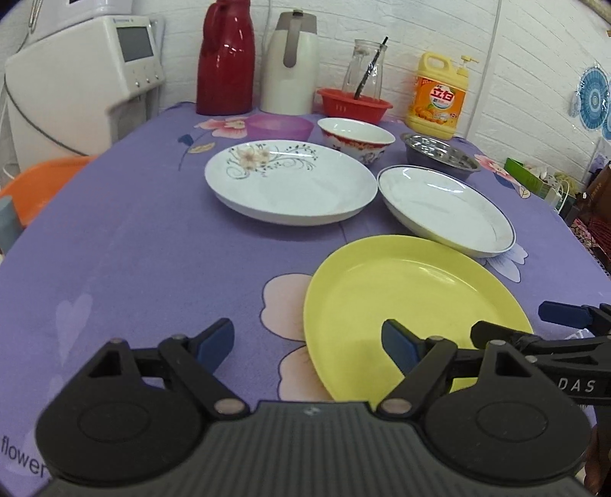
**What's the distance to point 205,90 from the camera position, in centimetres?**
53.0 cm

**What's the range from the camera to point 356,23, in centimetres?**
57.6 cm

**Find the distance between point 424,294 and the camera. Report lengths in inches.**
8.5 in

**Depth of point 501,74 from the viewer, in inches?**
25.6 in

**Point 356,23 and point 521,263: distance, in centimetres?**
71.2 cm

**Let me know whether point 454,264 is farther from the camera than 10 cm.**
Yes

